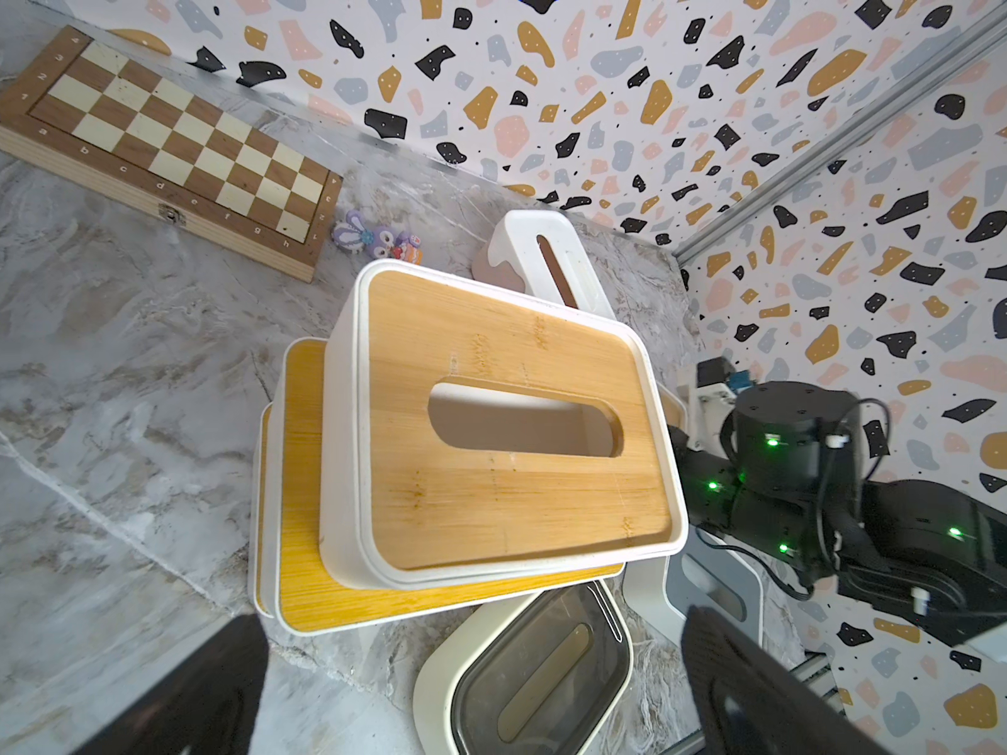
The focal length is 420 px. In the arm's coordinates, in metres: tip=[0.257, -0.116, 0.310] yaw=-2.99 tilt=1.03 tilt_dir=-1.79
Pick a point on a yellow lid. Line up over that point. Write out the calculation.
Yellow lid: at (306, 523)
Going straight down, the gripper lands at: (343, 624)
Error right in the image ≈ -0.022 m
Error up in the image ≈ 0.037 m
Image right, in the arm's axes = (cos(yaw), sin(yaw)) = (cos(-2.99), sin(-2.99)) = (-0.989, -0.151)
Image up, in the arm's axes = (-sin(yaw), cos(yaw)) = (0.151, -0.989)
Move = error right × image right + error up × image up = -0.022 × (-0.989, -0.151) + 0.037 × (0.151, -0.989) = (0.027, -0.033) m
New position = tip + move = (0.257, -0.116) + (0.027, -0.033) = (0.284, -0.149) m
Length of the move = √(0.027² + (-0.033)²) = 0.043 m
Already lined up (within 0.02 m)? 0.043 ≥ 0.02, so no
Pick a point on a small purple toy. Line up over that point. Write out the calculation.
Small purple toy: at (378, 239)
Going straight down, the gripper lands at: (343, 624)
Error right in the image ≈ 0.031 m
Error up in the image ≈ 0.346 m
Image right, in the arm's axes = (cos(yaw), sin(yaw)) = (cos(-2.99), sin(-2.99)) = (-0.989, -0.151)
Image up, in the arm's axes = (-sin(yaw), cos(yaw)) = (0.151, -0.989)
Move = error right × image right + error up × image up = 0.031 × (-0.989, -0.151) + 0.346 × (0.151, -0.989) = (0.022, -0.347) m
New position = tip + move = (0.257, -0.116) + (0.022, -0.347) = (0.279, -0.463) m
Length of the move = √(0.022² + (-0.347)²) = 0.348 m
Already lined up (within 0.02 m)? 0.348 ≥ 0.02, so no
